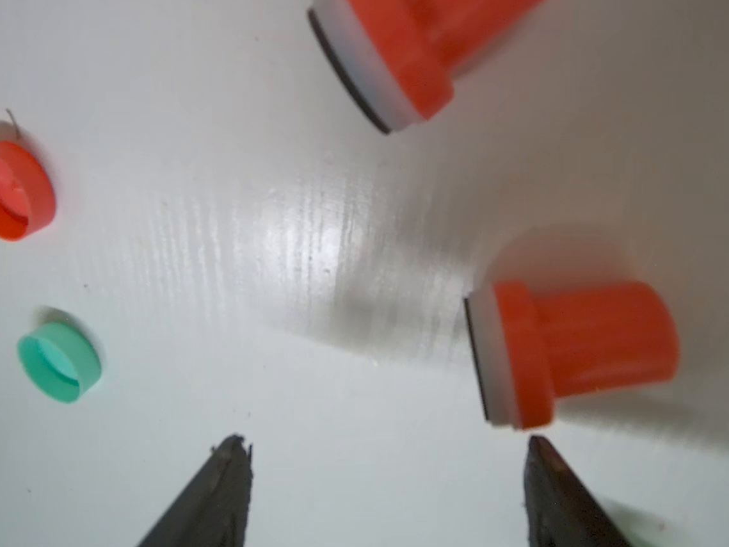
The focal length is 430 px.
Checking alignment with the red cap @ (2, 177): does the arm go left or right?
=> Left
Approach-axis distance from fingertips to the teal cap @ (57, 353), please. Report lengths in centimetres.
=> Roughly 4.8 cm
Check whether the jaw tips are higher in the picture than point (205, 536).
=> Yes
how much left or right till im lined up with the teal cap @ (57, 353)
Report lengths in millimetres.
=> 113 mm to the left
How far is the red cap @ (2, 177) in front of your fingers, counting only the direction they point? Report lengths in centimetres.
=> Roughly 4.9 cm
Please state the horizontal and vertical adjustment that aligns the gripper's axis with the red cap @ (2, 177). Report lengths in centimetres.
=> 10.9 cm to the left; 4.5 cm up
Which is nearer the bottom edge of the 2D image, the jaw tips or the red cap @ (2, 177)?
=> The jaw tips
